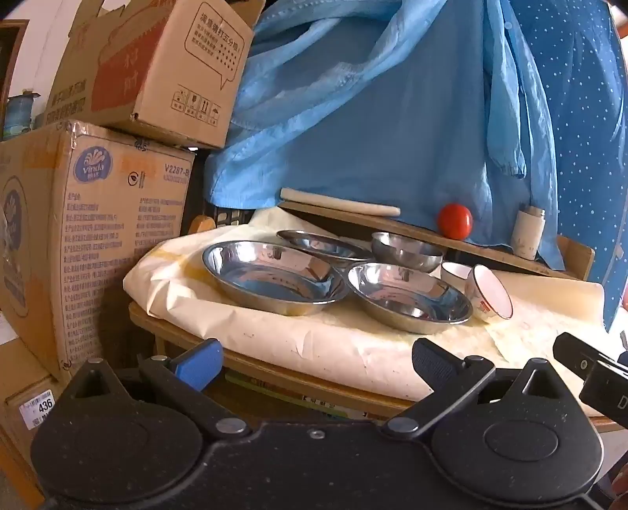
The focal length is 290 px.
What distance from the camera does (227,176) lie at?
42.6 cm

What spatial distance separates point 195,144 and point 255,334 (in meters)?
0.26

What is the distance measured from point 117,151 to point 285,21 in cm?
33.2

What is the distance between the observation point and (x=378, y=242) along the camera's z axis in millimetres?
454

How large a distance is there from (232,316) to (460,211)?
0.45 metres

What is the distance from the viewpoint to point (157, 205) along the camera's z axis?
326 mm

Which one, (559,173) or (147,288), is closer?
(147,288)

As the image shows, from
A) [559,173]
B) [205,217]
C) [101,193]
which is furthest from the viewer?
[559,173]

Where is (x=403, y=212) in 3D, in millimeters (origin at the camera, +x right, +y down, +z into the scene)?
(180, -122, 579)

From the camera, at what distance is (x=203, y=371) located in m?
0.11

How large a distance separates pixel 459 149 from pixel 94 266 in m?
0.61

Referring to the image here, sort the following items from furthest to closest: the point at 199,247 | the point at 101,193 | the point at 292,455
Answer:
the point at 199,247 > the point at 101,193 > the point at 292,455

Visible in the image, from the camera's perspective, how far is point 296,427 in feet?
0.20

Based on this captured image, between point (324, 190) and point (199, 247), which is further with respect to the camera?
point (324, 190)

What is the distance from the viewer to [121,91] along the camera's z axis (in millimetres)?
204

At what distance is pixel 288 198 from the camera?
54.8 cm

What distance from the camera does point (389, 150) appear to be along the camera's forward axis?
54.6cm

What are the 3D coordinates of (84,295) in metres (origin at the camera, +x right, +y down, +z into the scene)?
(-0.246, 0.026, 0.240)

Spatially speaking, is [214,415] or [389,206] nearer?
[214,415]

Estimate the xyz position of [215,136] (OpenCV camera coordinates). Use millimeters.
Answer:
(-133, -179, 345)

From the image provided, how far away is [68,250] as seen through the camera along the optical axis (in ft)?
0.69

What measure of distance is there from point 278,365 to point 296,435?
0.17m

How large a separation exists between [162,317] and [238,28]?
0.38m
